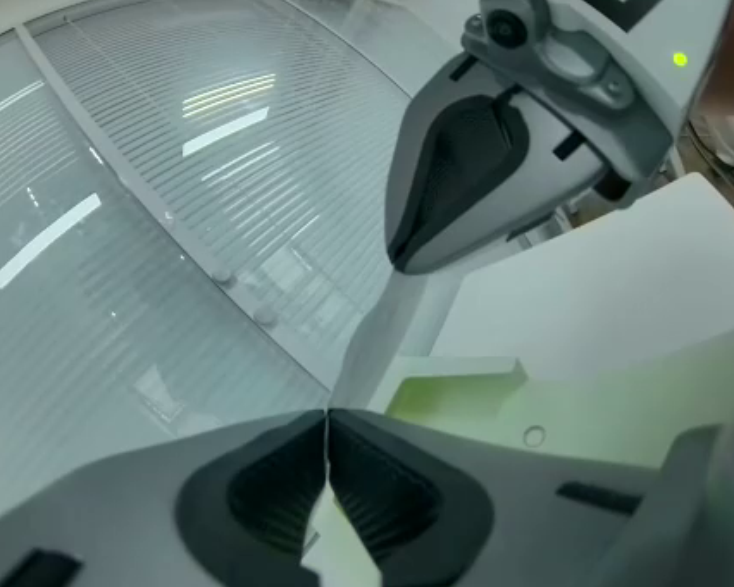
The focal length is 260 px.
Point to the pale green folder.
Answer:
(598, 398)

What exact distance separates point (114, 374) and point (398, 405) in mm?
397

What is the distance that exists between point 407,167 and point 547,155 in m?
0.06

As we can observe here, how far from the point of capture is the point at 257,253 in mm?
398

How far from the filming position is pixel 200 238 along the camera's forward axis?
34.8cm

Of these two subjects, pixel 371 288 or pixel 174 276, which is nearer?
pixel 174 276

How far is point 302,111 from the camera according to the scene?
530mm

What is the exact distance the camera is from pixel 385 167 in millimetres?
630

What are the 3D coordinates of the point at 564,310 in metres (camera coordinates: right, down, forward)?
(0.306, 0.028, 0.364)

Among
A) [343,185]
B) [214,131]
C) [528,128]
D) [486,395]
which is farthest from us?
[343,185]

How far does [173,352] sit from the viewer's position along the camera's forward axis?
0.29 m

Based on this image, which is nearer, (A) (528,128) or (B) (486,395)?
(A) (528,128)

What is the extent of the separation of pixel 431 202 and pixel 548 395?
0.28 m

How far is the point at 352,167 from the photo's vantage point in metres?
0.57

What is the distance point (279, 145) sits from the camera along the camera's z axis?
18.54 inches

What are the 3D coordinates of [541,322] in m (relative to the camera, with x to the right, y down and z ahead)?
(0.276, 0.047, 0.381)

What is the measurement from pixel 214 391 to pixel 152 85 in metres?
0.62

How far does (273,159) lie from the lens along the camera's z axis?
0.45 meters
